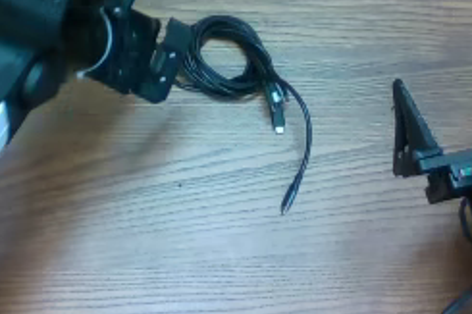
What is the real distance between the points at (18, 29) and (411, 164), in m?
0.341
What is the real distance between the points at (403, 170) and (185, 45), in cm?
20.6
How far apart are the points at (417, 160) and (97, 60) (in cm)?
26.1
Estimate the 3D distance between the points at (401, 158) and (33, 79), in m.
0.356
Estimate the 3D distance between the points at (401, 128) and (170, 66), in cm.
21.0
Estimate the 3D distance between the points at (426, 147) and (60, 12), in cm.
31.8
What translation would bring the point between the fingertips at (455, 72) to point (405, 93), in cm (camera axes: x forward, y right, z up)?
-1.9, -4.8, -1.7
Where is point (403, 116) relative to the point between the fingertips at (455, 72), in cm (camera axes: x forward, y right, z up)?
-0.7, -4.6, -3.7
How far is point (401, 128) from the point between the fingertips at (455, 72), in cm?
6.7
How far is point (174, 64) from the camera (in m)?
0.683
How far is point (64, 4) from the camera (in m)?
0.559
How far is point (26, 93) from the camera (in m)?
0.521
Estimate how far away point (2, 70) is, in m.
0.504
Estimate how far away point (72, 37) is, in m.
0.604
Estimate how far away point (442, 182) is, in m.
0.686
